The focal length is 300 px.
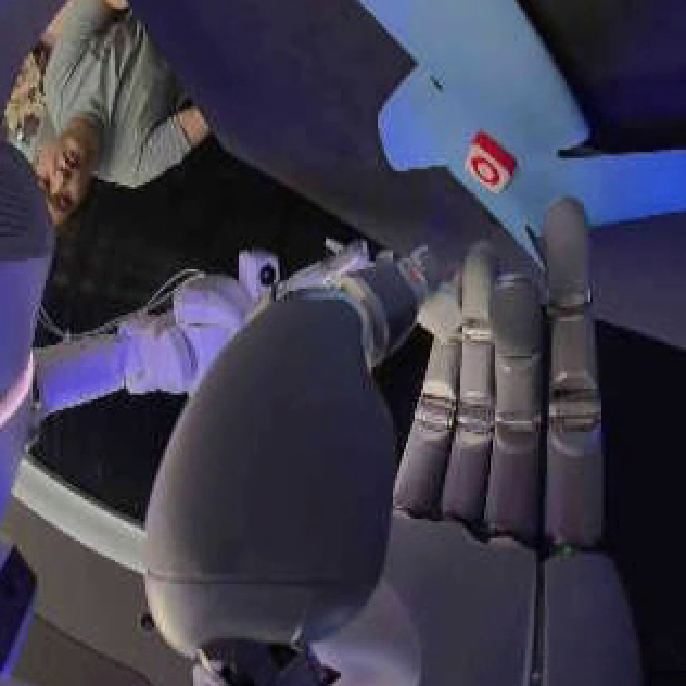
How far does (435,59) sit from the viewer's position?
0.105 metres

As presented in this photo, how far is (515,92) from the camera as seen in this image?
0.302 ft

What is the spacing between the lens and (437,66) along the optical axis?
10.9cm

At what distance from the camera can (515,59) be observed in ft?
0.262

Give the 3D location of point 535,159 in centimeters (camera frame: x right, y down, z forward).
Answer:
(9.2, -7.4, 11.3)

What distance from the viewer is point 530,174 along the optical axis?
0.405 ft

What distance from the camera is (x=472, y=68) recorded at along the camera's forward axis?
0.097 m

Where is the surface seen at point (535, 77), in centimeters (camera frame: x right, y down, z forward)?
(7.2, -8.5, 8.0)

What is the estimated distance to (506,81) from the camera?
9.1 centimetres

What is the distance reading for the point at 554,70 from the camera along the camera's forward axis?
74 mm

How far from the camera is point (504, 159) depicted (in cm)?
12.4
